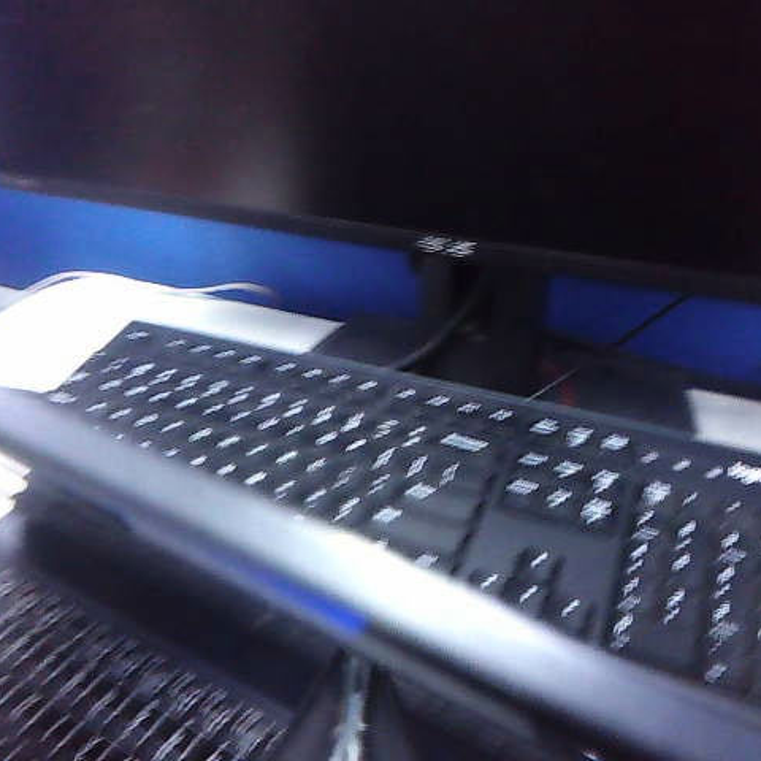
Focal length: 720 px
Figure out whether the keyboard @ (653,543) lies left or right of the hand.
Right.

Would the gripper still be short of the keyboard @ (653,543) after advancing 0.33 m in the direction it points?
No.

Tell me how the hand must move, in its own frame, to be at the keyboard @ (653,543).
0.113 m right; 0.162 m down; 0.189 m forward.

